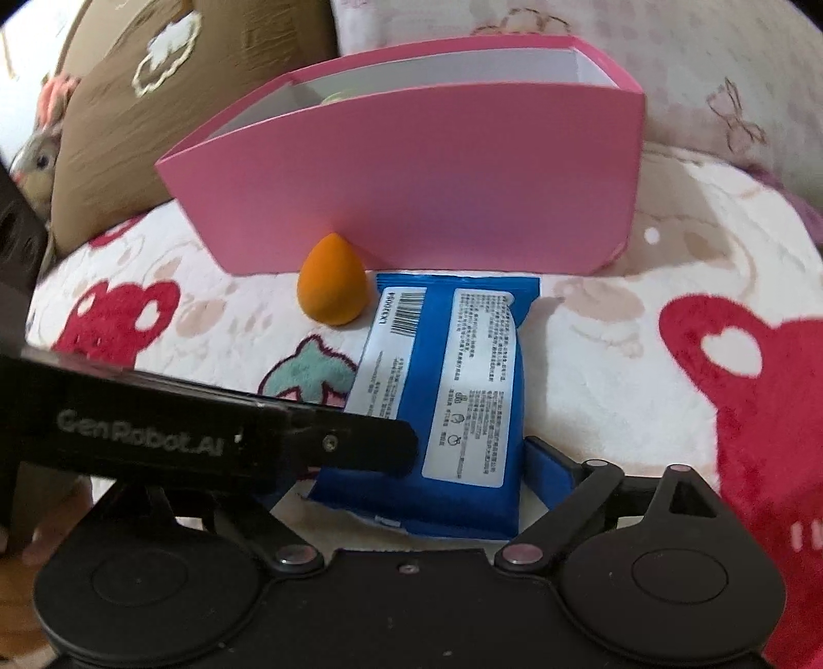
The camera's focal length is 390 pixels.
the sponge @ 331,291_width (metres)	0.043
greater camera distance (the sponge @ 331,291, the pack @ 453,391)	sponge
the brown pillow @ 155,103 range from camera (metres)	0.330
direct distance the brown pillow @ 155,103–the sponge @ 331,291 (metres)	0.428
